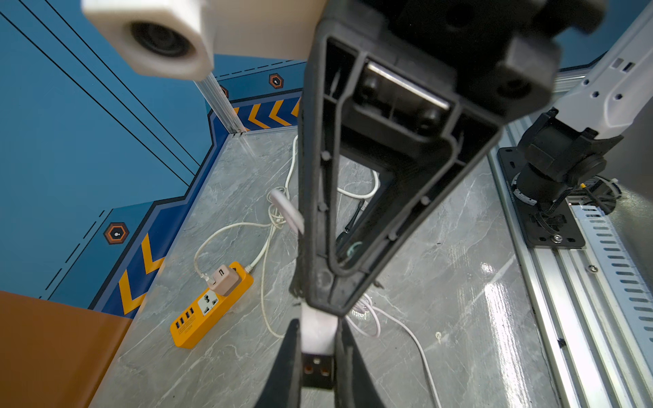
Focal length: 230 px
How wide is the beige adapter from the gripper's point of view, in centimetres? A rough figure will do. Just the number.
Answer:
4
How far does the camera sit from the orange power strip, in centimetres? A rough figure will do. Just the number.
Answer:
42
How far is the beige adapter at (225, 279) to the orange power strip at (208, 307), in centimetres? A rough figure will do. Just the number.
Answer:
7
